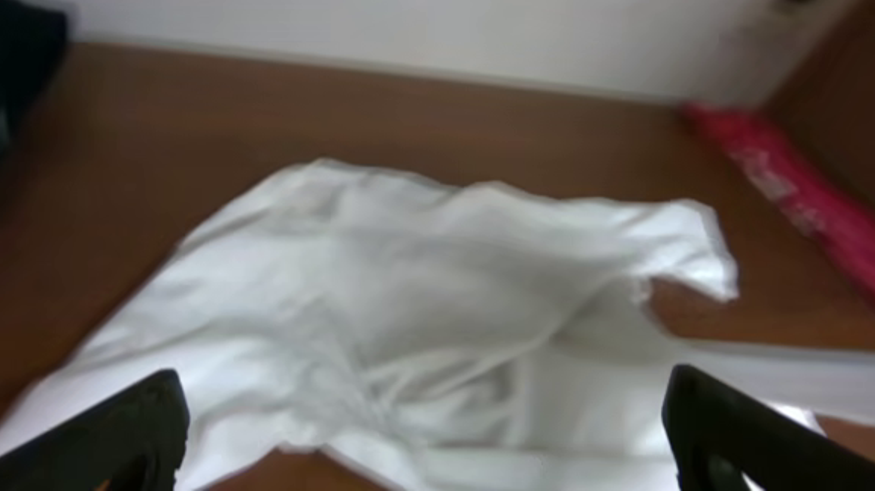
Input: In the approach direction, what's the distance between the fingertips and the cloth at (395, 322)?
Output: Approx. 9in
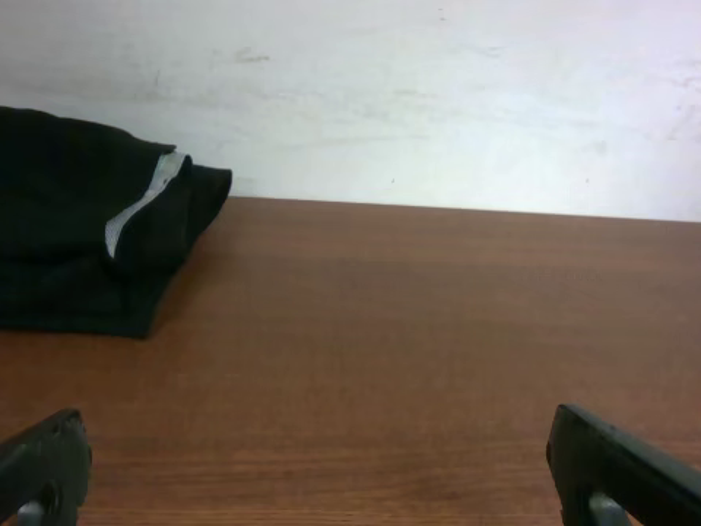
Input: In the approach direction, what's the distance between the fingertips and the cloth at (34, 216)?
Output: Approx. 10in
